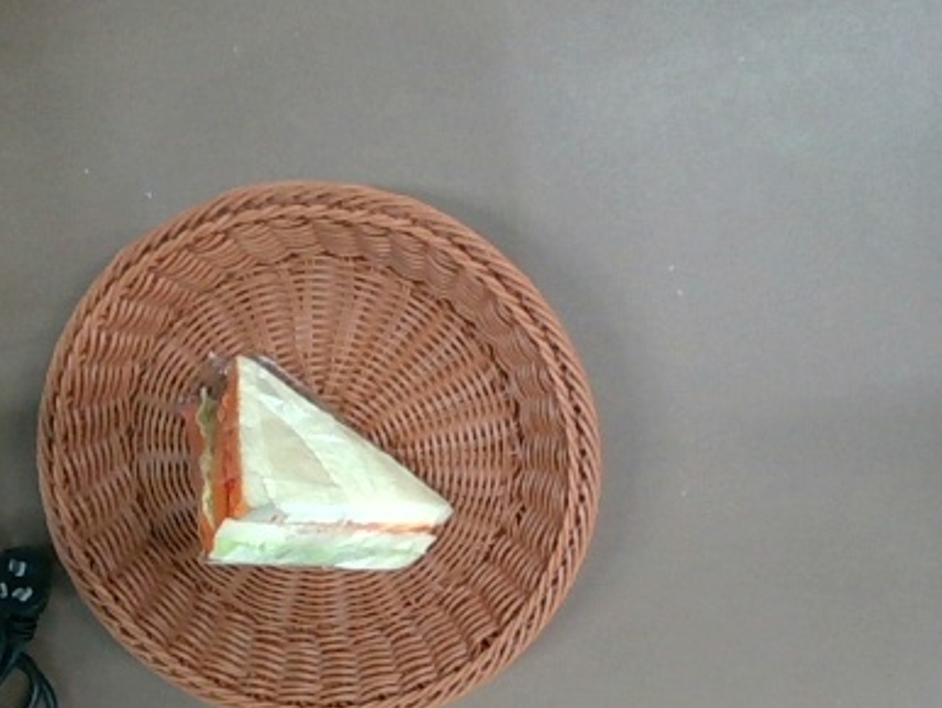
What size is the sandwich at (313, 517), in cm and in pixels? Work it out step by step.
Physical size ~ 12.1 cm
Endpoints: (194, 429), (380, 567)
Size in the image = sqrt((380 - 194)**2 + (567 - 429)**2) = 232 px
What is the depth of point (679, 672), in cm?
57.0
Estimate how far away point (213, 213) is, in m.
0.46
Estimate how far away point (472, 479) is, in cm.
53.0
